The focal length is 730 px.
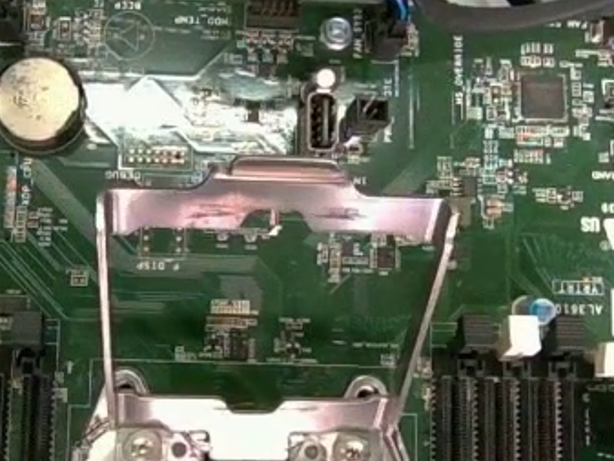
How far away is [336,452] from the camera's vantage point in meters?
0.16

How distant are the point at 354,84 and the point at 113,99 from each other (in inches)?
2.30

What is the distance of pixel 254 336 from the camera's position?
166 mm

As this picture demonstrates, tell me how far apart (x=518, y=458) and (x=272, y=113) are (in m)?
0.10

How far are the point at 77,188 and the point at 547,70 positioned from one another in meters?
0.12

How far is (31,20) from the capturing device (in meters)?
0.17

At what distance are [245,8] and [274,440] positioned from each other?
0.10 metres

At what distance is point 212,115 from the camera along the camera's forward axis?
0.17 metres

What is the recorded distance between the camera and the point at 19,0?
0.17 meters

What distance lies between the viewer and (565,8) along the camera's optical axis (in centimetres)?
18.6

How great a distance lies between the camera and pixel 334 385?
168mm

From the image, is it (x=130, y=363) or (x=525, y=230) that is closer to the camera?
(x=130, y=363)

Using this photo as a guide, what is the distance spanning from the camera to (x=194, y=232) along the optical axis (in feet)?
0.55

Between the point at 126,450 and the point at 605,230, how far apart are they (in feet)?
0.41

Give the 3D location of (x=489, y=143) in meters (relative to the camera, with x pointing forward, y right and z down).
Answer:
(0.185, 0.044, -0.021)

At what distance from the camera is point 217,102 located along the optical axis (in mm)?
175

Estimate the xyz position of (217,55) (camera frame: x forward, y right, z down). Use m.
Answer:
(0.177, -0.022, -0.042)

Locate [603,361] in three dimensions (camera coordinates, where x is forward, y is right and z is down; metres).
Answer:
(0.159, 0.062, 0.028)

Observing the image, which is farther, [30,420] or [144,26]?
[144,26]

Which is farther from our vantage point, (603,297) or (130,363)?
(603,297)

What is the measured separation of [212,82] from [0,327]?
0.249ft
